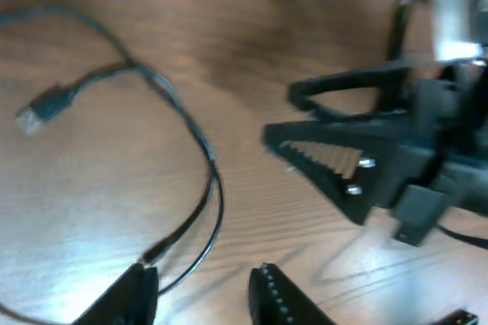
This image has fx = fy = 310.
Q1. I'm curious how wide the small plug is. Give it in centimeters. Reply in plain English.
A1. Measured across, the small plug comes to 1.8 cm.

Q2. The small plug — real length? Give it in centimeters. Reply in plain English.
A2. At full length, the small plug measures close to 4.6 cm.

